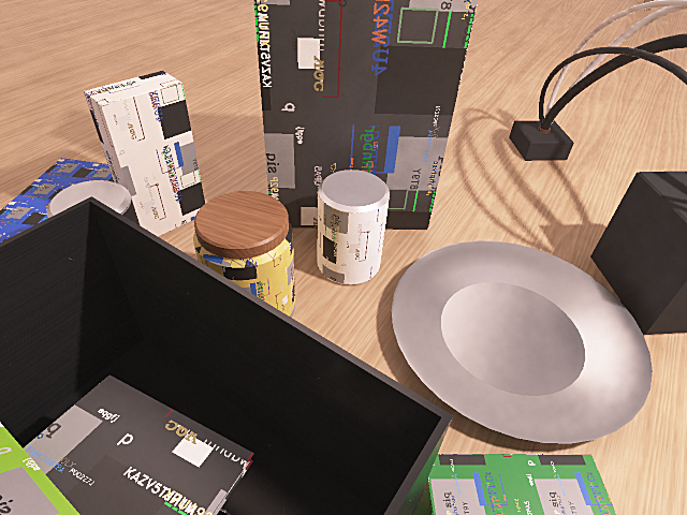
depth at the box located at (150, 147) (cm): 51.2
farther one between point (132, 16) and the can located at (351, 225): point (132, 16)
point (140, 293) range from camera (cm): 40.0
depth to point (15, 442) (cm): 23.9
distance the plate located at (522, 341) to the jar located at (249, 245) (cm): 29.2
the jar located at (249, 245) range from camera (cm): 39.2
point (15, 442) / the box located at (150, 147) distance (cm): 34.8
